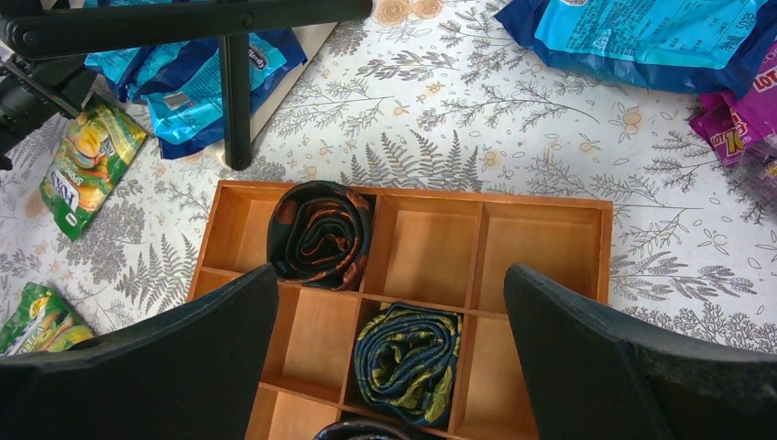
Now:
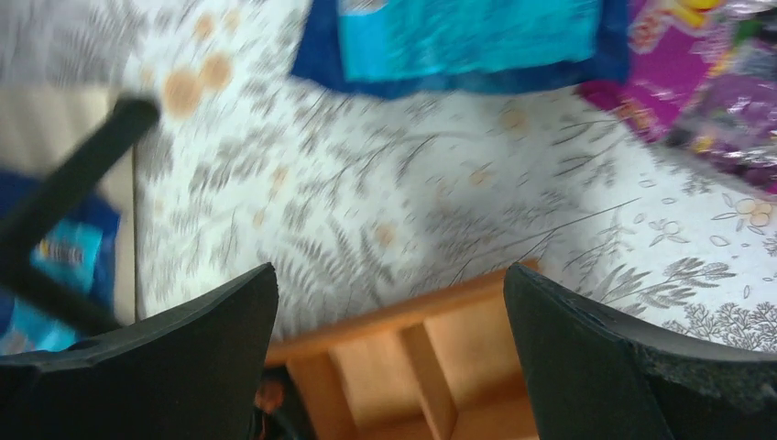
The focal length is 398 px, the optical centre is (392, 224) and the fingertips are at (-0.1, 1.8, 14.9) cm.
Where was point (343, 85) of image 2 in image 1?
[526, 39]
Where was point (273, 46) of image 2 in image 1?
[480, 7]
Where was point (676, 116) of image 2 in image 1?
[769, 134]
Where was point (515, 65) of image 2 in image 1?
[664, 63]
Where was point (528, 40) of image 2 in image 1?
[681, 50]
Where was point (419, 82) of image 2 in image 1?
[584, 56]
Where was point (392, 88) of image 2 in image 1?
[560, 56]
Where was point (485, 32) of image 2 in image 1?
[651, 38]
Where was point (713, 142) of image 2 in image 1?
out of view
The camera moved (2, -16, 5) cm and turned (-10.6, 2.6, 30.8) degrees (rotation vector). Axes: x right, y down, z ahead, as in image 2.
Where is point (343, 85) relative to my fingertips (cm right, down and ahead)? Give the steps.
In image 1: (526, 39)
Lens distortion: small
Corrected for the turn = (526, 39) rotated by (10.6, -2.6, -30.8) degrees = (376, -100)
Shift in y = -100 - 85 = -185 px
Pixels from centre = -100 - 224 = -324 px
Depth = (focal length · move down - pixels from centre · move ahead) / shift = (398 · (-16) - (-324) · 5) / (-185) = (-6368 - (-1620)) / (-185) = -4748 / (-185) = 25.7 cm
Right of the camera = (x - centre x) · depth / focal length = (343 - 392) · 25.7 / 398 = -3.2 cm
Down from the camera = (y - centre y) · depth / focal length = (85 - 224) · 25.7 / 398 = -9.0 cm
From the fingertips = (right, down, depth) - fingertips = (-3.2, -9.0, 25.7) - (-0.1, 1.8, 14.9) = (-3.1, -10.8, 10.8) cm
Between the fingers? no
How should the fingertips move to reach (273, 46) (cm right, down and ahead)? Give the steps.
In image 1: (480, 7)
Lens distortion: small
Corrected for the turn = (480, 7) rotated by (10.6, -2.6, -30.8) degrees = (312, -109)
Shift in y = -109 - 46 = -155 px
Pixels from centre = -109 - 224 = -333 px
Depth = (focal length · move down - pixels from centre · move ahead) / shift = (398 · (-16) - (-333) · 5) / (-155) = (-6368 - (-1665)) / (-155) = -4703 / (-155) = 30.3 cm
Right of the camera ≈ -9.2 cm
Down from the camera ≈ -13.7 cm
From the fingertips = (right, down, depth) - fingertips = (-9.2, -13.7, 30.3) - (-0.1, 1.8, 14.9) = (-9.1, -15.5, 15.4) cm
Between the fingers? no
